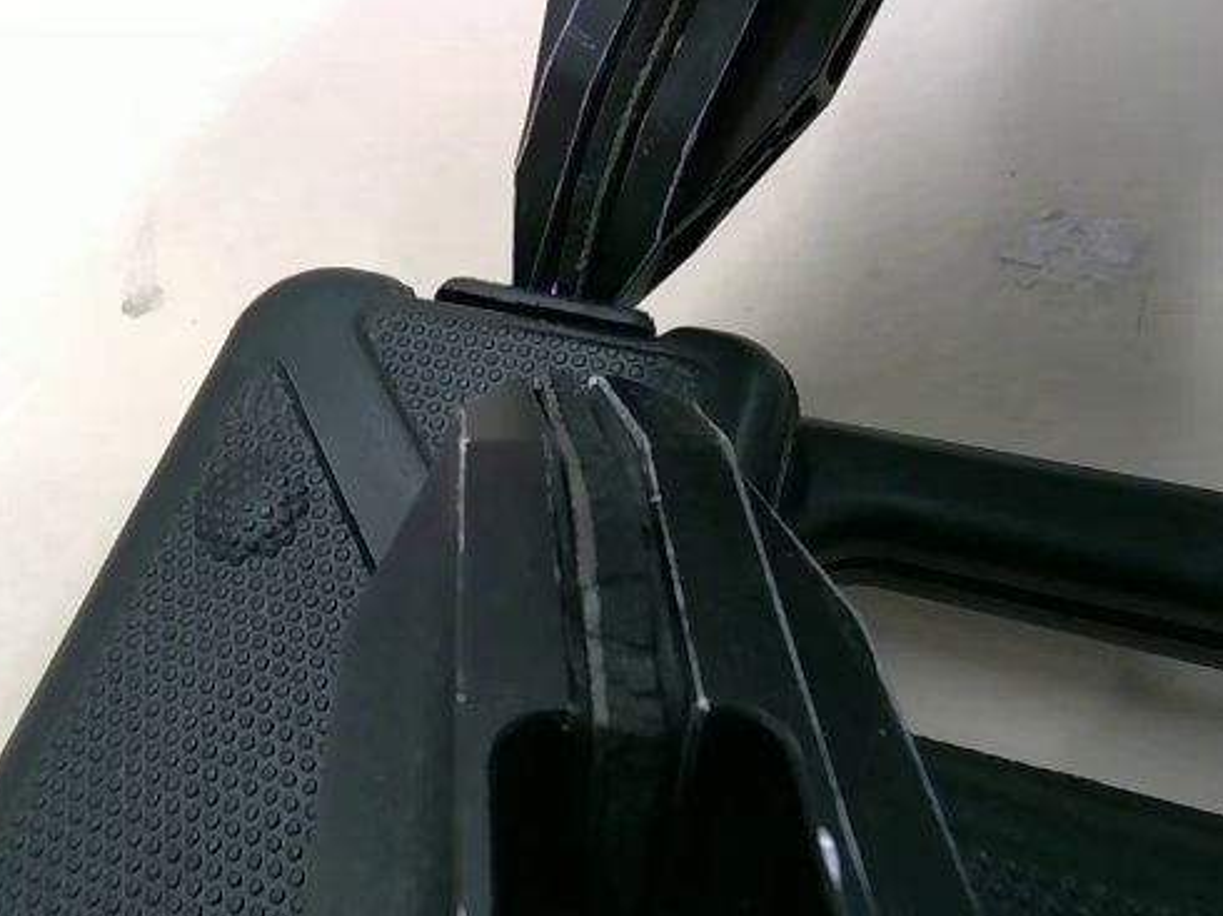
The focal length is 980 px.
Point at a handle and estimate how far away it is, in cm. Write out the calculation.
Pixel: (1042, 547)
Opposite edges: (1043, 623), (1075, 466)
Span in pixels = √((1075 - 1043)² + (623 - 466)²) = 160 px
Real span ≈ 1.8 cm
Depth = focal length × real span / span in pixels = 980 × 1.8 / 160 = 11.0 cm
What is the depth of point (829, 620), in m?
0.062
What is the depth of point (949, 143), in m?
0.167
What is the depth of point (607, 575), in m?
0.063
